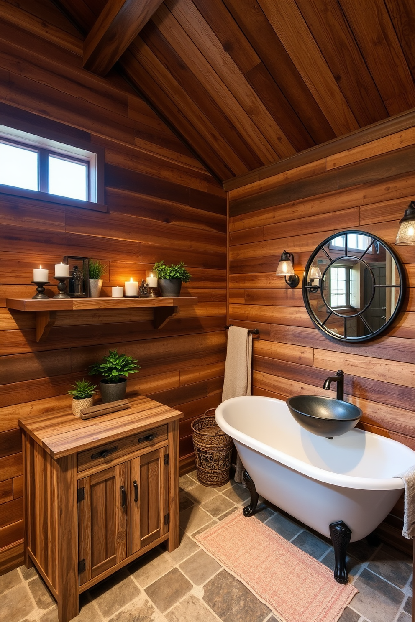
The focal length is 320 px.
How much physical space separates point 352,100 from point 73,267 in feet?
6.30

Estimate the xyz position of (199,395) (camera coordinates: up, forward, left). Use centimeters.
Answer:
(-74, 282, 7)

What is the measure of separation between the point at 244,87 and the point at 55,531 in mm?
2685

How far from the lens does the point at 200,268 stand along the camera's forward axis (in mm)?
2797

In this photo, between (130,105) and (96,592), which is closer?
(96,592)

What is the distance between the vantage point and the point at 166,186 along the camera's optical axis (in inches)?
99.3

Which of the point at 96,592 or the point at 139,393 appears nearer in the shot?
the point at 96,592

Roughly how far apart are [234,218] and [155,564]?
8.53 ft

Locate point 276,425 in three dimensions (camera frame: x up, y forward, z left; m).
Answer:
(-0.86, 2.43, -0.52)

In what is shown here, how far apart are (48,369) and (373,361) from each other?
200 centimetres

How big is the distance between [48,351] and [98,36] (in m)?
1.85

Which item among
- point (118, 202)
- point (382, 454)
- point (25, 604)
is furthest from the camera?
point (118, 202)

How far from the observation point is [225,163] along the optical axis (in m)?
2.75

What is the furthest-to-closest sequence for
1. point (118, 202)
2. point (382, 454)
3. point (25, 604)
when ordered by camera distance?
point (118, 202)
point (382, 454)
point (25, 604)

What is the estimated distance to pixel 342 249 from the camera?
7.16ft

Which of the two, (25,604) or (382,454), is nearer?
(25,604)

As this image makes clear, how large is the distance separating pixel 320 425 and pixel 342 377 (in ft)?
1.37

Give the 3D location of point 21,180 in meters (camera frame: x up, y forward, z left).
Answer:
(0.77, 1.92, 1.10)

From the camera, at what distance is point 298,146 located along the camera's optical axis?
235cm

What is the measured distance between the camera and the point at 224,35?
6.05ft

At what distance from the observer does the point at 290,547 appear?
75.9 inches

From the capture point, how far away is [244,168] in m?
2.74

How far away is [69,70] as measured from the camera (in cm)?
199
